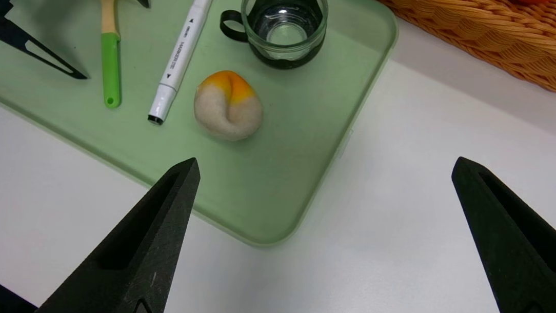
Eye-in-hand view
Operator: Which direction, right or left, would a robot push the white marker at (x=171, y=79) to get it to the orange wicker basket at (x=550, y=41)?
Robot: Right
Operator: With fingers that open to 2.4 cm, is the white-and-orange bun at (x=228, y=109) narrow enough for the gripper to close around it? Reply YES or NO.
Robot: NO
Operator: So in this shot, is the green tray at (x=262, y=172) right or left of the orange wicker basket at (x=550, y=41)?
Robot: Left
